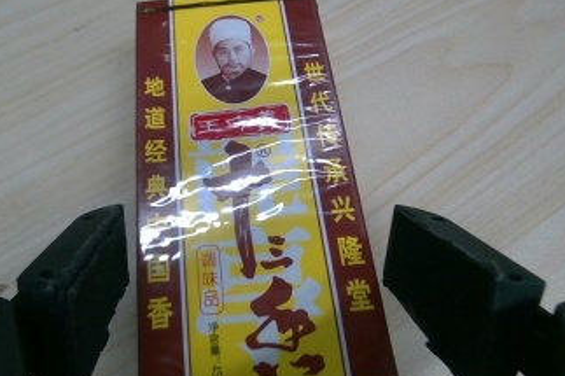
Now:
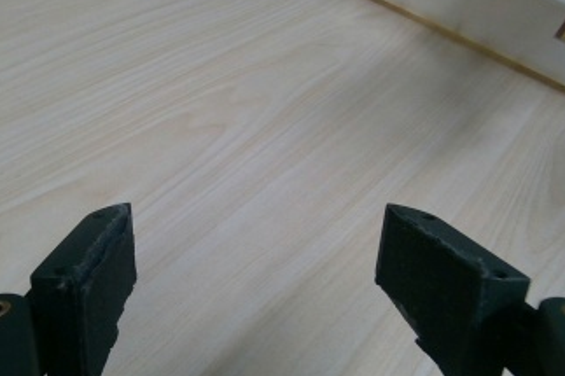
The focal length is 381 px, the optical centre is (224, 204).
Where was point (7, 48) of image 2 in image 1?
out of view
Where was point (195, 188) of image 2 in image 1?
[463, 177]
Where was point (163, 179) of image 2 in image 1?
[411, 154]
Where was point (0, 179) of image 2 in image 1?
hidden
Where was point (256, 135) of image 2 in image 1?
out of view
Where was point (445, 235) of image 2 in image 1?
on the gripper
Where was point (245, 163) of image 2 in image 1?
[547, 142]
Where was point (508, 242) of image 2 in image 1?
out of view
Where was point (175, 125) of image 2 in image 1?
[427, 58]
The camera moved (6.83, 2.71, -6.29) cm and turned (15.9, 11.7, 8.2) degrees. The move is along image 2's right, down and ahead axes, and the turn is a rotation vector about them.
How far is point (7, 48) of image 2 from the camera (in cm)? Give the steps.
In image 1: out of view, so can't triangulate
Depth ≈ 26.0 cm
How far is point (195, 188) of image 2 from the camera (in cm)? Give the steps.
In image 1: (463, 177)
Lens distortion: small
Without the rotation = (463, 177) rotated by (-15.9, -11.7, -8.2) degrees = (369, 255)
Shift in x = 369 − 195 = 174 px
Pixels from centre = 369 − 224 = 145 px
Depth = (focal length × move right − pixels from centre × move ahead) ÷ shift = (381 × 6.83 − 145 × (-6.29)) ÷ 174 = (2602.23 − (-912.05)) ÷ 174 = 3514.28 ÷ 174 = 20.2 cm
